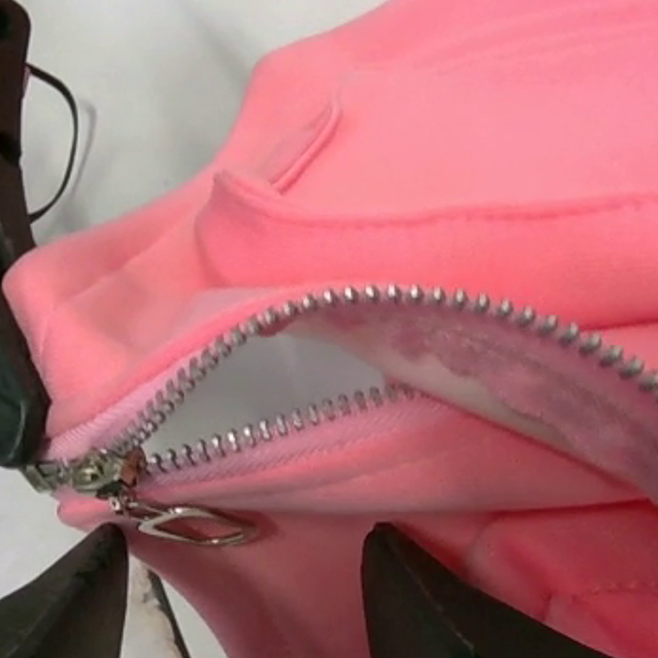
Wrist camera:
> With col = 1 - int(2 * x / width), which index would the zipper teeth at (545, 327) get, column 1 or column 0?
column 0
> Trimming one side off the image so that the zipper teeth at (545, 327) stays in, which side goes, the right or left?
left
